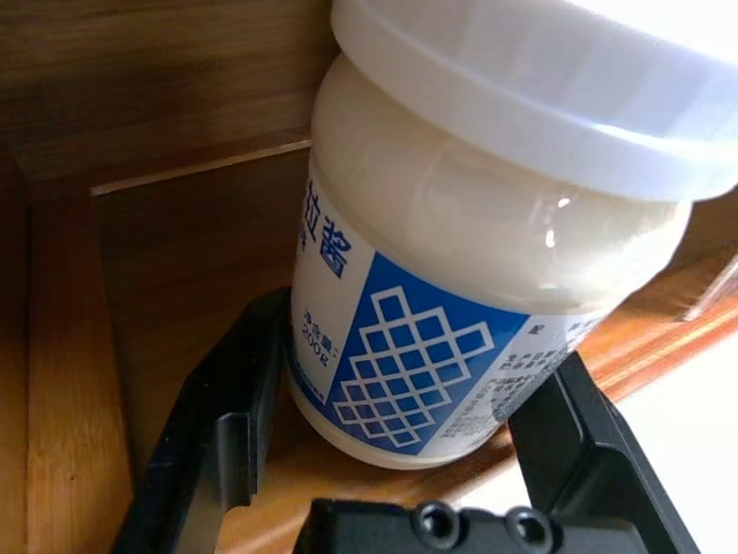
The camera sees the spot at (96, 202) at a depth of 7.0 in.
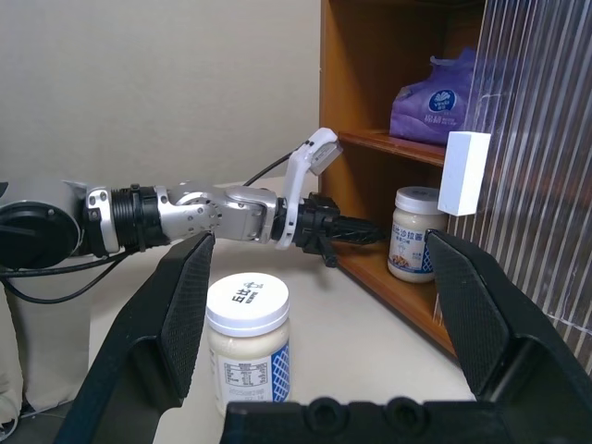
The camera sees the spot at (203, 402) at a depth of 11.0 in.
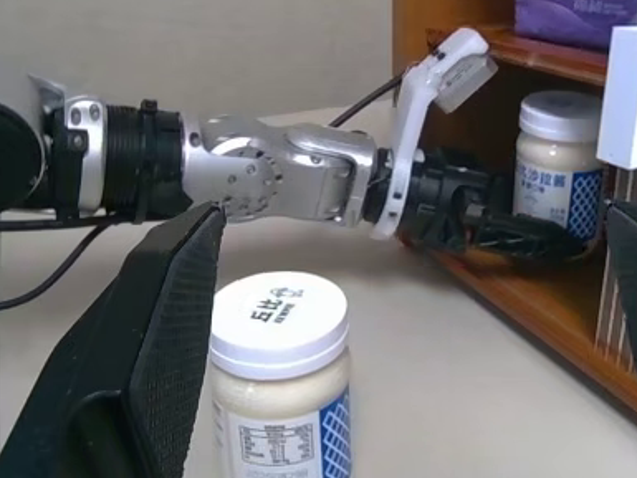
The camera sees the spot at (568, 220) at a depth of 14.9 in.
